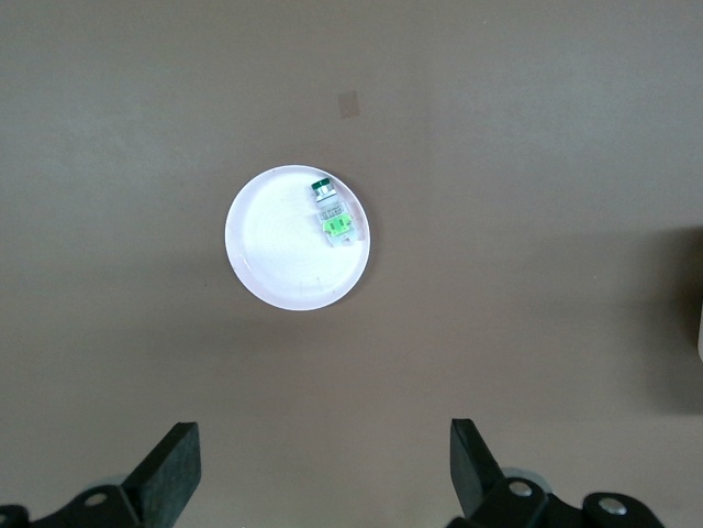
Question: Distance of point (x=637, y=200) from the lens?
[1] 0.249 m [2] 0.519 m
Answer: 2

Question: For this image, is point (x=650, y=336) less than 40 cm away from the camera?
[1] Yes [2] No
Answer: 2

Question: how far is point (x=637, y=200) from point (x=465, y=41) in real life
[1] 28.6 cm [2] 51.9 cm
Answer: 1

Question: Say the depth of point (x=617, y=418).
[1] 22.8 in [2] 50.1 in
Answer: 1

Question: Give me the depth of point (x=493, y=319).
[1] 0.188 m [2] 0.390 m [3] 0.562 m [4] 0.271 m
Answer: 3

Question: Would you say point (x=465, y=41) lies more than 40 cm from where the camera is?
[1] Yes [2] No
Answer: 1

